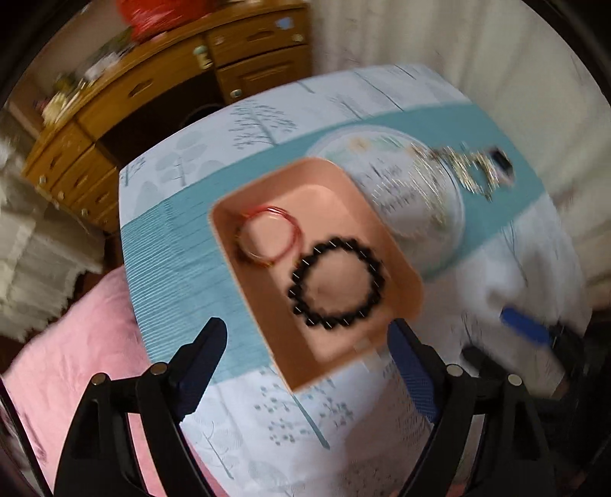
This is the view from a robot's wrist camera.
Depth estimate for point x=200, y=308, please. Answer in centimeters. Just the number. 22.0
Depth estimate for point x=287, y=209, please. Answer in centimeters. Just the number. 24.4
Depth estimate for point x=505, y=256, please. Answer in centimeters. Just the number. 22.0
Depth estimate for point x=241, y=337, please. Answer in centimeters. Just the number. 21.1
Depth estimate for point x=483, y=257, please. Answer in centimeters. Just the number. 22.1
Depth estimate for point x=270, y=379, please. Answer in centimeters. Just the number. 19.9
